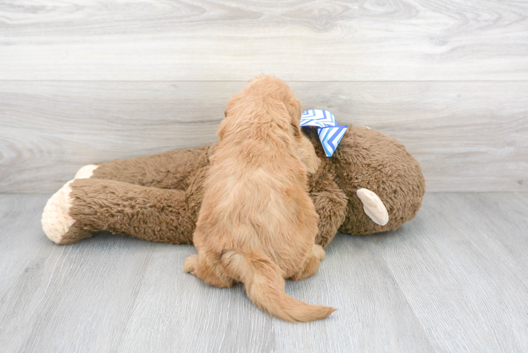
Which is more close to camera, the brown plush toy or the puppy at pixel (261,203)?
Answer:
puppy
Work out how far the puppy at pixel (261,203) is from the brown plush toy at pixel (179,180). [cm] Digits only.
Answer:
21.9
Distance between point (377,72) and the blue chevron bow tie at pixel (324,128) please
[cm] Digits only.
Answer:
16.3
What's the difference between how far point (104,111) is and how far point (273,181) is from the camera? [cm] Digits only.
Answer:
21.5
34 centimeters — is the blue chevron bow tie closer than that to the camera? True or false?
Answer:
False
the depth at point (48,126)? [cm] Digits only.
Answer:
86.5
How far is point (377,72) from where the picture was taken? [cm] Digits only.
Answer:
85.1
